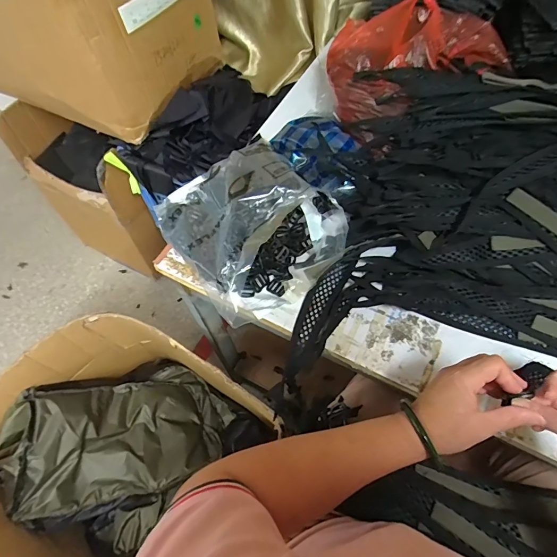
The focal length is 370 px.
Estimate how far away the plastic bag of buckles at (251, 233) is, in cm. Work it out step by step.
Edge pixels: (209, 168), (305, 295)
Actual size ~ 25.4 cm
Size in pixels = sqrt((305 - 209)**2 + (295 - 168)**2) = 159 px
Distance from the camera = focal length * actual size / size in pixels = 370 * 25.4 / 159 = 59.1 cm
